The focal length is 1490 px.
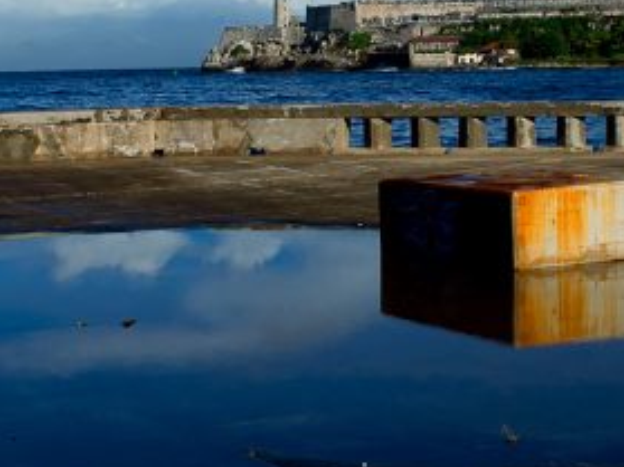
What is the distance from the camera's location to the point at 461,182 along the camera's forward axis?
1098 centimetres

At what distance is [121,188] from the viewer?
55.8 ft

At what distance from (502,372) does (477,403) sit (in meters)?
0.71

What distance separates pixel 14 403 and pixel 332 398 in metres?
1.43

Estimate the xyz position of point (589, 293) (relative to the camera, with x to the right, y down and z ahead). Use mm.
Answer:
(1776, 387, 9490)

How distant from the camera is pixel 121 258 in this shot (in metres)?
11.7

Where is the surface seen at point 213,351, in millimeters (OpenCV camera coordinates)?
(-519, 626, 7942)

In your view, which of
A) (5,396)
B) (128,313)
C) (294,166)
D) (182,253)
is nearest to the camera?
(5,396)

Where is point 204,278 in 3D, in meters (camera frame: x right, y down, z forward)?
(-0.76, 0.31, 10.57)

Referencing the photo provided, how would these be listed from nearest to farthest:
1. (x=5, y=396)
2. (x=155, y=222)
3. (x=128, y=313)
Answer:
(x=5, y=396) < (x=128, y=313) < (x=155, y=222)

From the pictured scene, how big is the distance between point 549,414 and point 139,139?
51.2 ft

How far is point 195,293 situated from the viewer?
9.87 metres

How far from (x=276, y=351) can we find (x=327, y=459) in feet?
7.10

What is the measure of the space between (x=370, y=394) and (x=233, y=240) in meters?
5.97

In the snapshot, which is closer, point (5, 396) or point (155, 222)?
point (5, 396)

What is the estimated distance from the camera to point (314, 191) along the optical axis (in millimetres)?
16477

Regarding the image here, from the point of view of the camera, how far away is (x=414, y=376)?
23.8ft

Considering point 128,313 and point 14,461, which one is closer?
point 14,461

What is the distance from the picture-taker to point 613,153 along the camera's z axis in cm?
2080

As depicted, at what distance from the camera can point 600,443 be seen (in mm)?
5886

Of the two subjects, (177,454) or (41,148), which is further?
(41,148)

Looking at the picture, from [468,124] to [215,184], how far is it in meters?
6.32

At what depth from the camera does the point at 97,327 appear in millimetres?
8703
